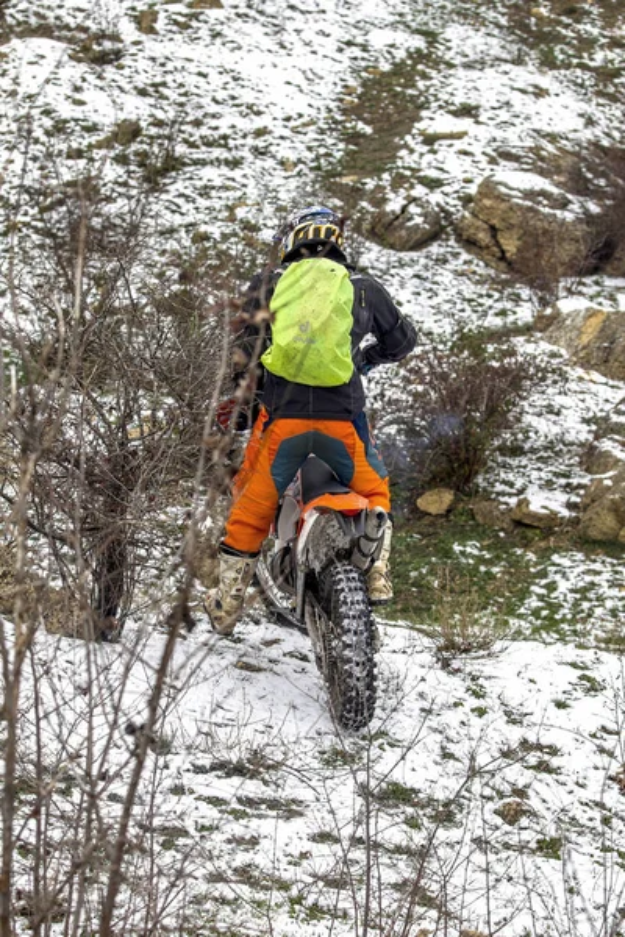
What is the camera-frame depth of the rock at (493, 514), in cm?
1427.3
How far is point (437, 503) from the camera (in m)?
14.641
